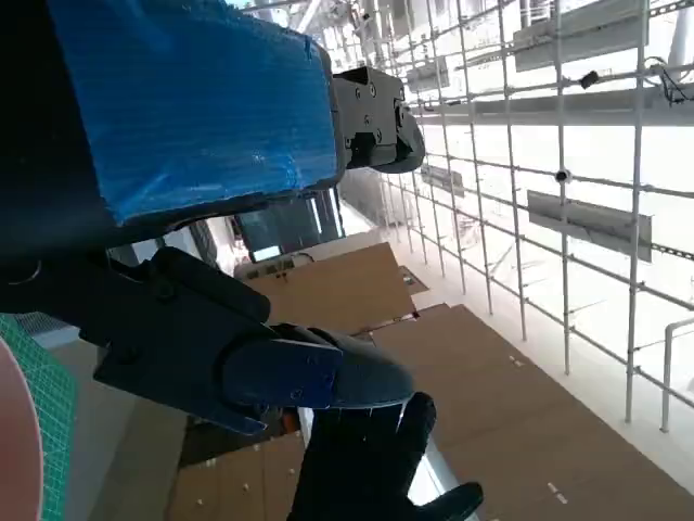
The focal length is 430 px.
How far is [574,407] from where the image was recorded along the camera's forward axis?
7.621ft

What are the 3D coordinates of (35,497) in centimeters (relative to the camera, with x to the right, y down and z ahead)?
(-19.0, 14.4, 25.9)

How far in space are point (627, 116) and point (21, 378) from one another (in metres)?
2.839

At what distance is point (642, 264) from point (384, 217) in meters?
3.113

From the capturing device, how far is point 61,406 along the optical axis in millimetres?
452

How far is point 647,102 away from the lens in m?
2.183

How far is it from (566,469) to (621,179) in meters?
1.646

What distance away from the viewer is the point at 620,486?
1.890 meters

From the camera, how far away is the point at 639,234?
2.474 meters

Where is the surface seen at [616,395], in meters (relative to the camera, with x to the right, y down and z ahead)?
(1.660, 0.810, 2.580)

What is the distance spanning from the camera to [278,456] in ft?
7.844

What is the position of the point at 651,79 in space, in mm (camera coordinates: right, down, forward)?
(1559, -936, 2148)

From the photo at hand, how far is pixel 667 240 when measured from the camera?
92.20 inches

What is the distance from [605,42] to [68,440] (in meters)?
2.860

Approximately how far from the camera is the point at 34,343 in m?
0.432

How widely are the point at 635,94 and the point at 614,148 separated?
1.063 ft

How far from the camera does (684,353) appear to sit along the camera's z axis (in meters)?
2.360

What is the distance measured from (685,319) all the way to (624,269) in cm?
43.0
